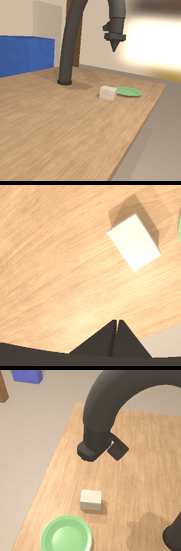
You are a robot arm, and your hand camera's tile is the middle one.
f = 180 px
Along the viewing direction, how far away is the block near (134,241), in centimetres? -> 27.3 cm
Which object has the greater depth, point (103,310) or point (149,194)? -> point (103,310)
Give the depth of point (81,228) relative to the camera. Measure in centimetres. -> 34.3 cm
How far does the camera sit from point (21,193), in centimetres? -> 34.4 cm
How much is the distance from the block near (134,241) to point (103,310), in centimetres? -> 18.6 cm
please estimate depth for point (11,240)
Measure in centimetres. -> 39.0 cm
